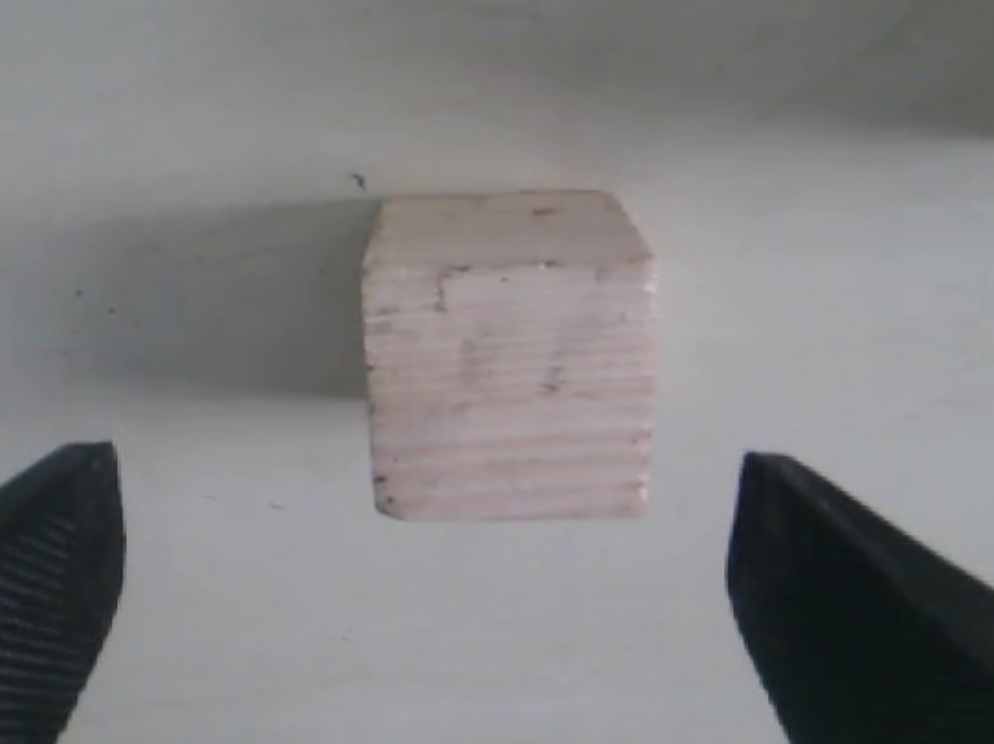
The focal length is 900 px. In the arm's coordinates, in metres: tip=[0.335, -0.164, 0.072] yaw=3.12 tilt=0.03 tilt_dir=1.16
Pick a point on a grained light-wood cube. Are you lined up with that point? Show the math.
Grained light-wood cube: pixel (510, 301)
Where the gripper would land: (440, 379)
Gap right in the image: about 0.012 m
Gap up in the image: about 0.014 m
Image right, in the arm's axes = (cos(yaw), sin(yaw)) = (cos(3.12), sin(3.12)) = (-1.000, 0.022)
Image up, in the arm's axes = (-sin(yaw), cos(yaw)) = (-0.022, -1.000)
Move = gap right * image right + gap up * image up = 0.012 * (-1.000, 0.022) + 0.014 * (-0.022, -1.000) = (-0.012, -0.014) m
New position = tip + move = (0.335, -0.164) + (-0.012, -0.014) = (0.323, -0.178) m
Distance to move = sqrt((-0.012)^2 + (-0.014)^2) = 0.018 m
Lined up (within 0.02 m)? 0.018 < 0.02, so yes
